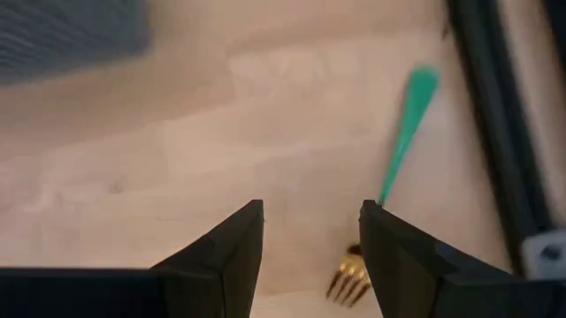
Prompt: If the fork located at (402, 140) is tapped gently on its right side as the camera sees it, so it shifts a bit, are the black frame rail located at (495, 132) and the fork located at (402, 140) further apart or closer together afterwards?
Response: further apart

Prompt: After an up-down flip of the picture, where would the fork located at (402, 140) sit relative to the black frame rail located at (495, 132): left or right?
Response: left

